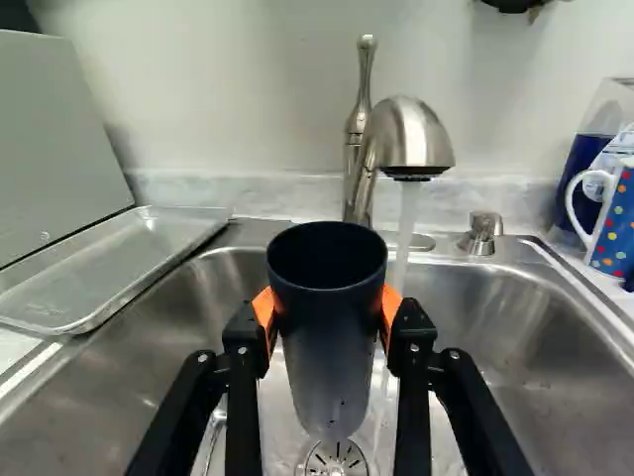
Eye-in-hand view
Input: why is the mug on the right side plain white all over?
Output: it isn't, it's blue with colorful dots and a white handle.
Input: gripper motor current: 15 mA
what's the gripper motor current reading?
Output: it's reading 15 mA.
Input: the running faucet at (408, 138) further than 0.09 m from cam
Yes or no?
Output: Yes
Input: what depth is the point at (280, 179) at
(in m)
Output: 0.469 m
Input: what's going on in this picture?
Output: a gripper is holding a dark cup over a stainless steel sink while water runs from the faucet, with a metal tray on the left and a polka dot mug on the right.
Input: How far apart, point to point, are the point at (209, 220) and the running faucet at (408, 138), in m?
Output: 0.431 m
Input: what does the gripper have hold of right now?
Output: it's holding a dark cup between its orange-tipped fingers.
